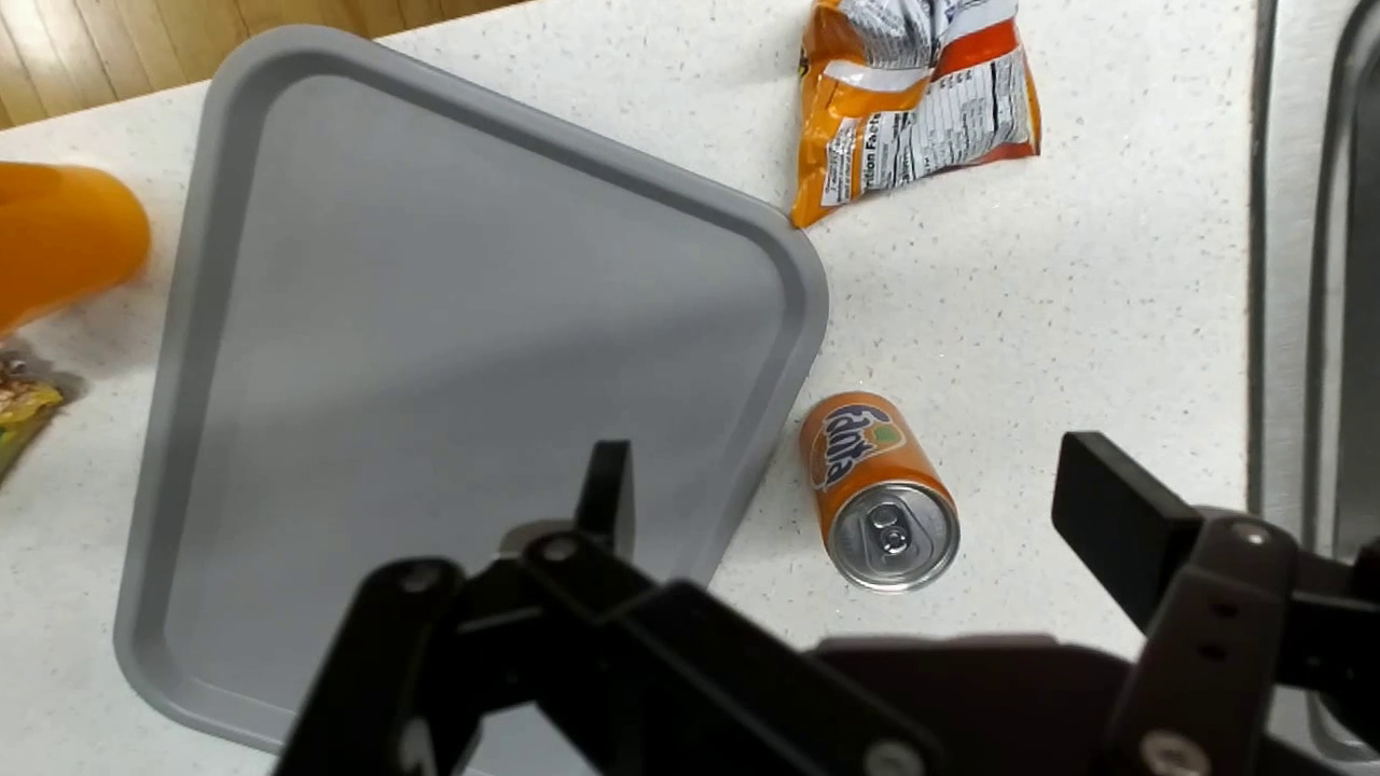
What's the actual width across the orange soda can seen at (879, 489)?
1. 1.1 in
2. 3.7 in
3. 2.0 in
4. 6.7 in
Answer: 3
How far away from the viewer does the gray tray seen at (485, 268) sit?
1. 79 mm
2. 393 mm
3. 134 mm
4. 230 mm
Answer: 2
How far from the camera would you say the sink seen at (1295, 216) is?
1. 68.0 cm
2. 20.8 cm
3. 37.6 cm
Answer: 3
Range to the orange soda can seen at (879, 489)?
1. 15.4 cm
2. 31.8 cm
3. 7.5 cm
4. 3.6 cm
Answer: 2
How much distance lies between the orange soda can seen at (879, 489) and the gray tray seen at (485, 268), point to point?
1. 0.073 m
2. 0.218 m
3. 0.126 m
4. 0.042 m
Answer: 2
